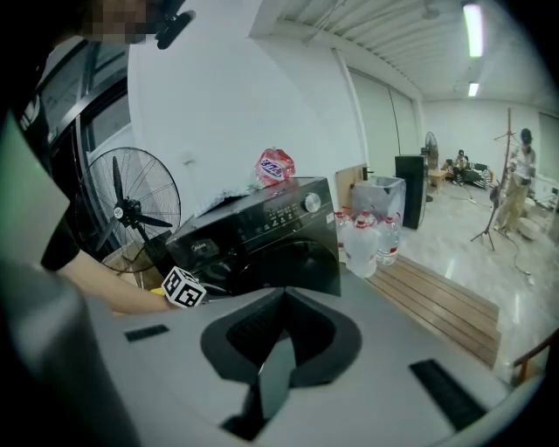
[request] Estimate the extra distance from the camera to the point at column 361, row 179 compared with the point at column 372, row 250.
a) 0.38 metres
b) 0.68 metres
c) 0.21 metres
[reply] b) 0.68 metres
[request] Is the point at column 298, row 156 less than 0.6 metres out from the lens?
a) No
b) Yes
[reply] a) No
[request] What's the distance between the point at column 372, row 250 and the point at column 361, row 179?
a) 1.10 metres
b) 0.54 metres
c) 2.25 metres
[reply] a) 1.10 metres
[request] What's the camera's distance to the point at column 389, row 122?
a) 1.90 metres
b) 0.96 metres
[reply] a) 1.90 metres
